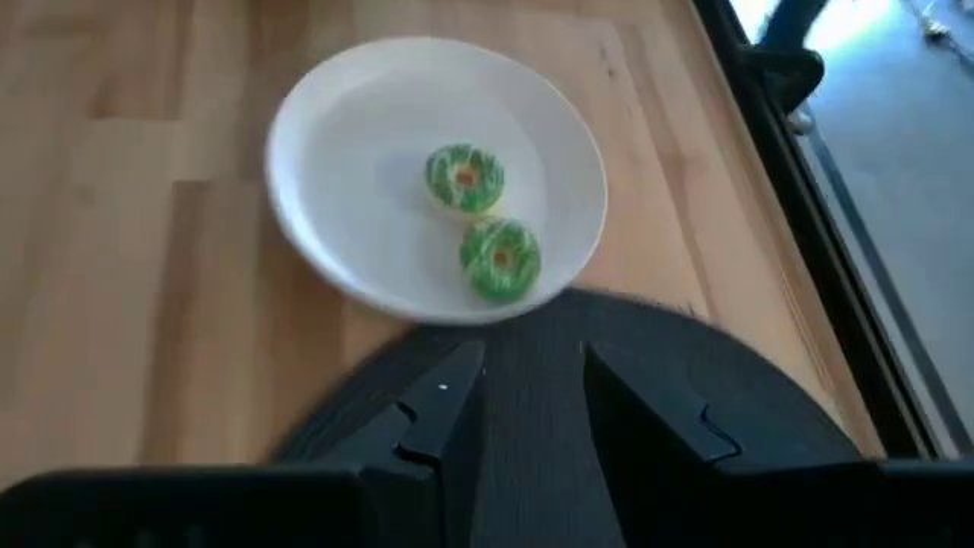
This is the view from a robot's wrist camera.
Taking the camera as the origin, where is the donut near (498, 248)? Express it as x, y, z in meters along x right, y down, z forward.
=> (0.002, -0.015, 0.274)
